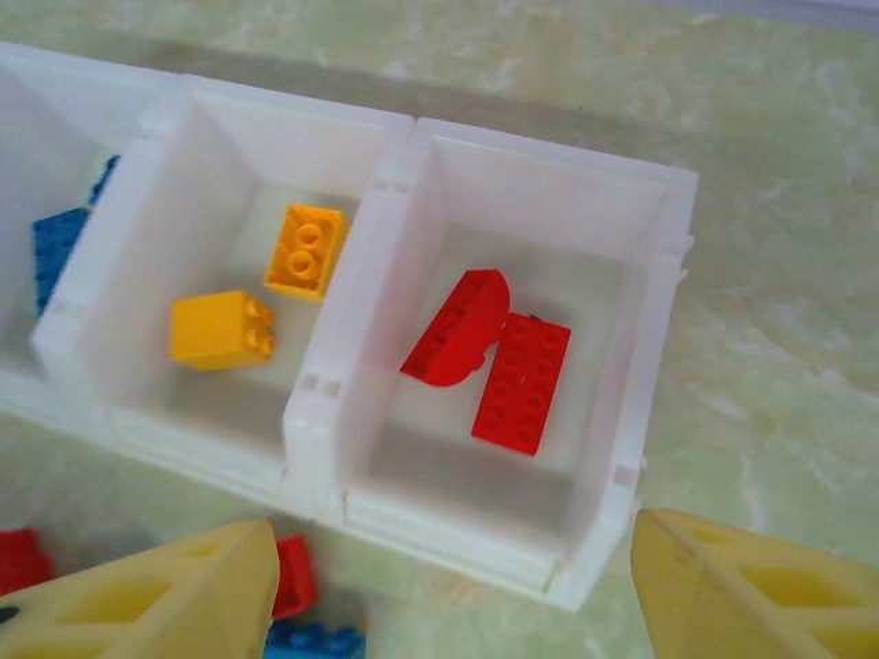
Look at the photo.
[request] To drag a selection box from the center of the blue lego @ 349,639 to the center of the yellow brick @ 312,232 in top-origin pixel coordinates, would the y displacement be positive or negative?
[reply] Negative
[request] Is the gripper's right side, from the camera's view, the side facing the yellow brick @ 312,232?
[reply] No
